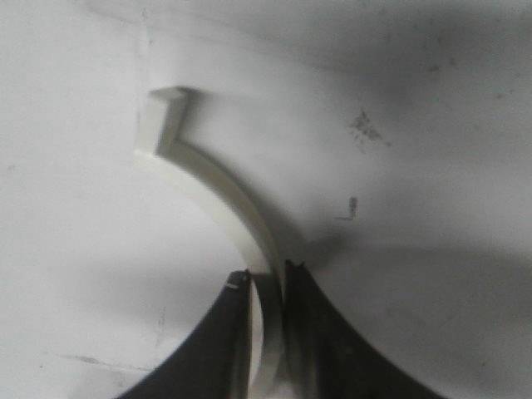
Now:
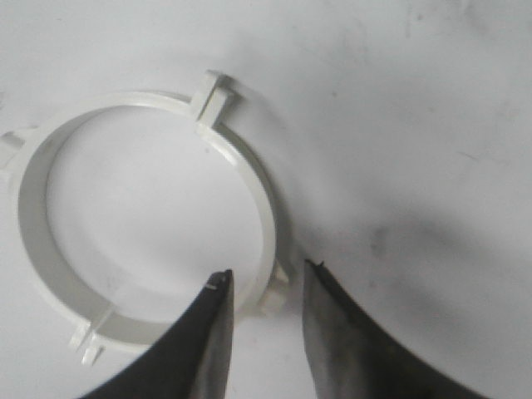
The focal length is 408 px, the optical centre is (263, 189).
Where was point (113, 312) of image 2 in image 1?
out of view
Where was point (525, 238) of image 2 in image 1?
out of view
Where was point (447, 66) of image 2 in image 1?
out of view
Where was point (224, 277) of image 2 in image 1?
on the gripper
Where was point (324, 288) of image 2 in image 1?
on the gripper
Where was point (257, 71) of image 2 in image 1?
out of view
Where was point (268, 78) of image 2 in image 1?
out of view
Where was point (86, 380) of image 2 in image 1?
out of view
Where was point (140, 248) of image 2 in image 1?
out of view
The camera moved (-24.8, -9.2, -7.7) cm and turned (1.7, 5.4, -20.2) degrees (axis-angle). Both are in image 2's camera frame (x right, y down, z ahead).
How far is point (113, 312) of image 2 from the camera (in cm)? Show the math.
Match in image 1: out of view, so can't triangulate
Depth ≈ 21.0 cm
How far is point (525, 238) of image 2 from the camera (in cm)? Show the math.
Match in image 1: out of view, so can't triangulate
Depth ≈ 19.7 cm
